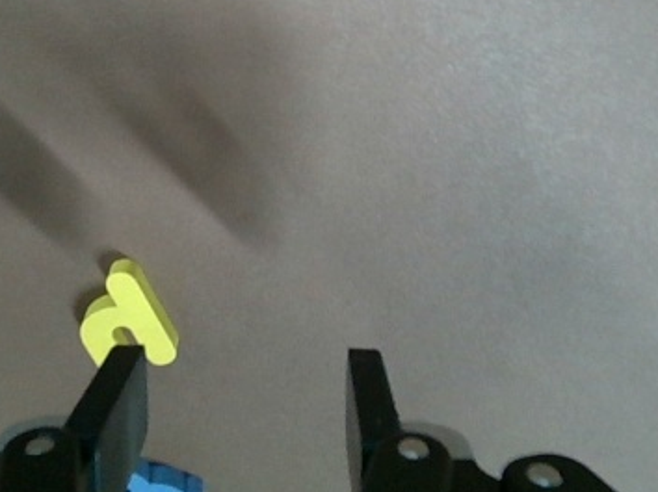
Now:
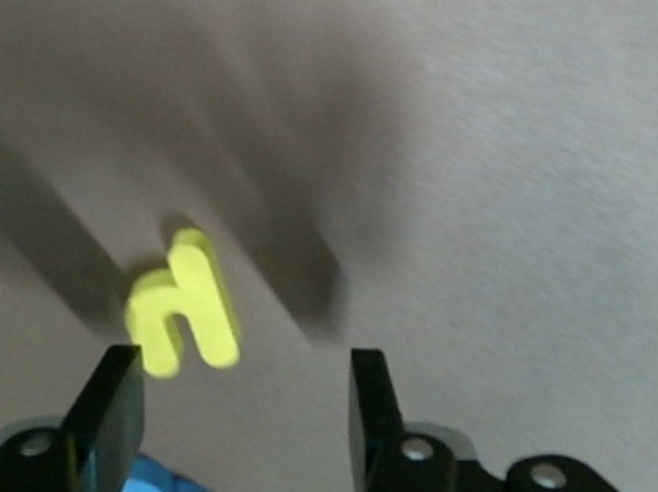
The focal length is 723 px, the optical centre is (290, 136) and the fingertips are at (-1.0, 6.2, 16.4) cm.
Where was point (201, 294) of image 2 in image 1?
[139, 311]
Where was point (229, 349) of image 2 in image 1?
[169, 351]
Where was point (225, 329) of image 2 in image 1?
[163, 336]
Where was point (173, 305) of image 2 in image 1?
[118, 321]
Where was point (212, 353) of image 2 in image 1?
[155, 355]
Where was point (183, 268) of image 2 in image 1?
[119, 292]
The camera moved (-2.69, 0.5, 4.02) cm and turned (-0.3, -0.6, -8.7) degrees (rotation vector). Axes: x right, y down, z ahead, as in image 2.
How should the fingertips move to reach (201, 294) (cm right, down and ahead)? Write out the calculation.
Match in image 1: (139, 311)
Lens distortion: small
Corrected for the turn = (139, 311) rotated by (0.3, 0.6, 8.7) degrees = (123, 282)
Disparity in x = 123 − 201 = -78 px
Pixels from centre = 123 − 290 = -167 px
Depth = (focal length × move right − pixels from centre × move ahead) / disparity = (723 × (-2.69) − (-167) × 4.02) / (-78) = (-1944.87 − (-671.34)) / (-78) = -1273.53 / (-78) = 16.3 cm
Right of the camera = (x − centre x) × depth / focal length = (201 − 290) × 16.3 / 723 = -2.0 cm
Down from the camera = (y − centre y) × depth / focal length = (294 − 136) × 16.3 / 723 = 3.6 cm
From the fingertips = (right, down, depth) − fingertips = (-2.0, 3.6, 16.3) − (-1.0, 6.2, 16.4) = (-1.0, -2.6, -0.1) cm
Would closing now pinch that exact spot? no
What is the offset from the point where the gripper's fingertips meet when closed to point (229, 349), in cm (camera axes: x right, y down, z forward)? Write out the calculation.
Match in image 1: (169, 351)
Lens distortion: small
Corrected for the turn = (169, 351) rotated by (0.3, 0.6, 8.7) degrees = (146, 326)
Disparity in x = 146 − 229 = -83 px
Pixels from centre = 146 − 290 = -144 px
Depth = (focal length × move right − pixels from centre × move ahead) / disparity = (723 × (-2.69) − (-144) × 4.02) / (-83) = (-1944.87 − (-578.88)) / (-83) = -1365.99 / (-83) = 16.5 cm
Right of the camera = (x − centre x) × depth / focal length = (229 − 290) × 16.5 / 723 = -1.4 cm
Down from the camera = (y − centre y) × depth / focal length = (349 − 136) × 16.5 / 723 = 4.9 cm
From the fingertips = (right, down, depth) − fingertips = (-1.4, 4.9, 16.5) − (-1.0, 6.2, 16.4) = (-0.4, -1.3, 0.1) cm
Would closing now pinch that exact spot? maybe
